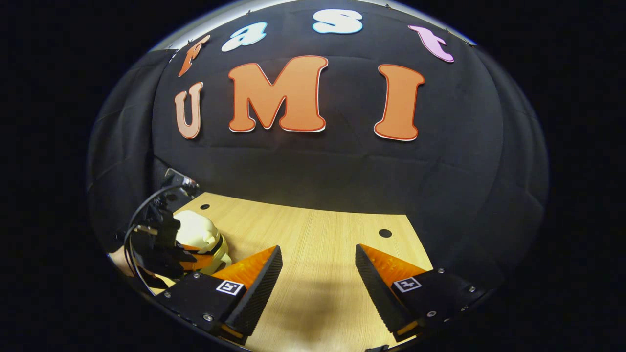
**Question:** Along the viewing direction, how far away is point (236,195) (centimetres)? Reply in plain English.
**Answer:** Looks like 74.3 centimetres.

**Question:** What distance separates point (447,145) from the camera (centimetres)? Reply in plain English.
**Answer:** 44.1 centimetres from the camera.

**Question:** Point (346,84) vs point (438,243): is the first one nearer the camera? Answer yes or no.
**Answer:** Yes

